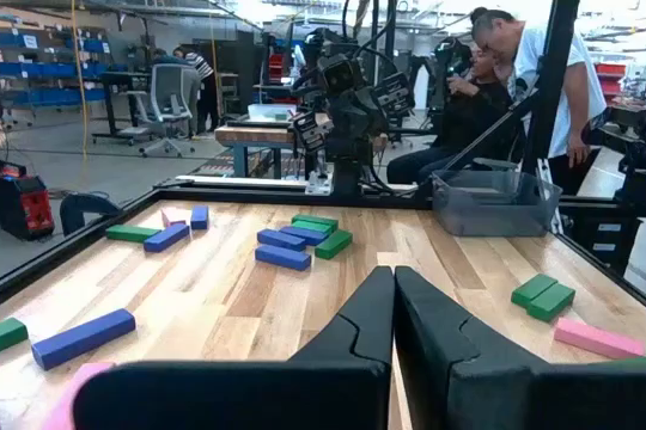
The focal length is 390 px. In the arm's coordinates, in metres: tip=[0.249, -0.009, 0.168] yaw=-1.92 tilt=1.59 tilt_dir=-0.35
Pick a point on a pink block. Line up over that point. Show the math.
Pink block: pixel (579, 335)
Where the gripper would land: below the picture
Error right in the picture ~ 0.215 m
Error up in the picture ~ 0.229 m
Picture right, in the arm's axes = (cos(yaw), sin(yaw)) = (cos(-1.92), sin(-1.92)) = (-0.342, -0.940)
Picture up, in the arm's axes = (-sin(yaw), cos(yaw)) = (0.940, -0.342)
Move = error right * picture right + error up * picture up = 0.215 * (-0.342, -0.940) + 0.229 * (0.940, -0.342) = (0.142, -0.280) m
Target = tip + move = (0.249, -0.009) + (0.142, -0.280) = (0.391, -0.289) m
Length of the move = sqrt(0.142**2 + (-0.280)**2) = 0.314 m
Lined up to begin with (within 0.02 m)? 0.314 >= 0.02, so no
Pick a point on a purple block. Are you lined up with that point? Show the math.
Purple block: pixel (77, 341)
Where the gripper would land: below the picture
Error right in the picture ~ -0.254 m
Error up in the picture ~ 0.186 m
Picture right, in the arm's axes = (cos(yaw), sin(yaw)) = (cos(-1.92), sin(-1.92)) = (-0.342, -0.940)
Picture up, in the arm's axes = (-sin(yaw), cos(yaw)) = (0.940, -0.342)
Move = error right * picture right + error up * picture up = -0.254 * (-0.342, -0.940) + 0.186 * (0.940, -0.342) = (0.262, 0.175) m
Target = tip + move = (0.249, -0.009) + (0.262, 0.175) = (0.511, 0.166) m
Length of the move = sqrt(0.262**2 + 0.175**2) = 0.315 m
Lined up (within 0.02 m)? 0.315 >= 0.02, so no
